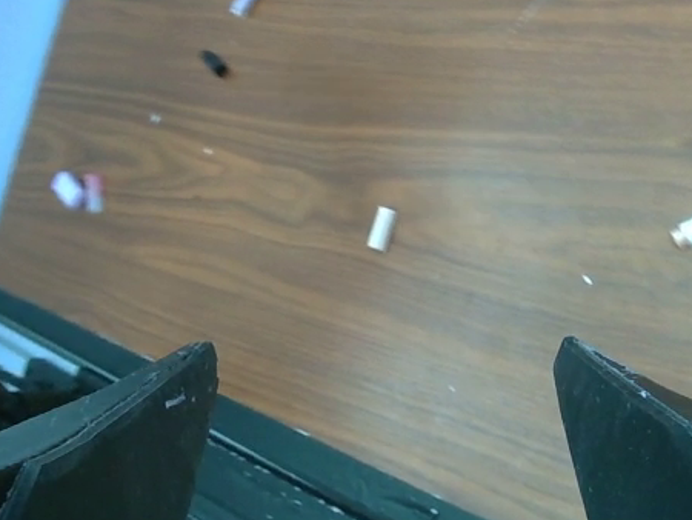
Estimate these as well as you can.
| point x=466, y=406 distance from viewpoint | 0.384 meters |
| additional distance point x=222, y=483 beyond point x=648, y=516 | 0.384 meters |
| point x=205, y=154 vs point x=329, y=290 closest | point x=329, y=290 |
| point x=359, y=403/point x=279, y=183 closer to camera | point x=359, y=403 |
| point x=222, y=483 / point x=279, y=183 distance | 0.243 meters |
